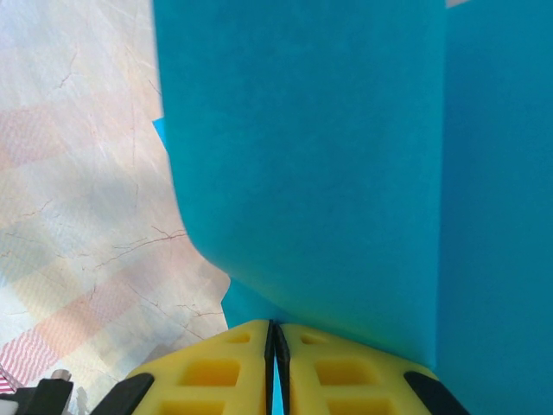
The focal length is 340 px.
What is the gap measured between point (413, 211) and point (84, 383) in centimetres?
28.6

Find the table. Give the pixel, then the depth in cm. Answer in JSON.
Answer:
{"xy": [78, 173], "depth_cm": 11.6}

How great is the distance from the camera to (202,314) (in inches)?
4.37

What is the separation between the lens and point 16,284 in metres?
0.235

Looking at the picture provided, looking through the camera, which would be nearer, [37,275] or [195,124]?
[195,124]

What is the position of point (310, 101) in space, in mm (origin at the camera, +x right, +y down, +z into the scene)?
(7, -20, 63)

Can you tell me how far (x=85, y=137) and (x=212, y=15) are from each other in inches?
2.44

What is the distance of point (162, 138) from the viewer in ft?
0.280

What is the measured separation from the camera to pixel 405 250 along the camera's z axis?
6.6cm

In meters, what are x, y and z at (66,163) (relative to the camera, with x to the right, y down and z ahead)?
(-0.072, -0.016, 0.118)

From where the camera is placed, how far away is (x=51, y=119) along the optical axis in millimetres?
110

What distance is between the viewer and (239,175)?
0.261 feet

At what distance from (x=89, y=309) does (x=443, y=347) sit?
165mm

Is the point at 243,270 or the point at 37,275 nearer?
the point at 243,270

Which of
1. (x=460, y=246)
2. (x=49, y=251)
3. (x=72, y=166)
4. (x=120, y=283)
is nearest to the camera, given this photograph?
(x=460, y=246)

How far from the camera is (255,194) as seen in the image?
80 mm

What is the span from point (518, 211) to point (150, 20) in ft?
0.254

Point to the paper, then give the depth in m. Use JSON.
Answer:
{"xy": [328, 156], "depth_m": 0.066}

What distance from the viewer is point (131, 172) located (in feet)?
0.321
